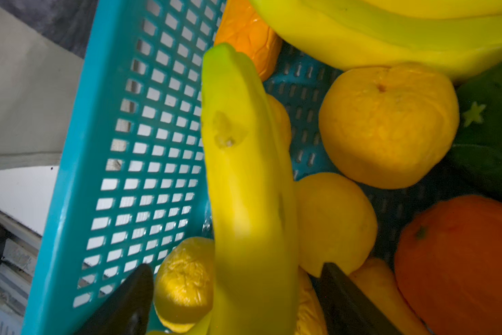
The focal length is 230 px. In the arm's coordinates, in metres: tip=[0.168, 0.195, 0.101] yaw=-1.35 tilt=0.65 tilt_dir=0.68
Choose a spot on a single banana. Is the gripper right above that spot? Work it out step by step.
Single banana: pixel (242, 165)
Going straight down, the gripper lands at: (235, 276)
Gap right in the image ≈ 0.009 m
Gap up in the image ≈ 0.042 m
Image right, in the arm's axes = (cos(yaw), sin(yaw)) = (cos(-1.35), sin(-1.35)) = (0.219, -0.976)
Image up, in the arm's axes = (-sin(yaw), cos(yaw)) = (0.976, 0.219)
Move = gap right * image right + gap up * image up = 0.009 * (0.219, -0.976) + 0.042 * (0.976, 0.219) = (0.043, 0.000) m
Goal = tip + move = (0.168, 0.195) + (0.043, 0.000) = (0.211, 0.195) m
Length of the move = sqrt(0.043^2 + 0.000^2) = 0.043 m
Lined up (within 0.02 m)? 0.043 >= 0.02, so no
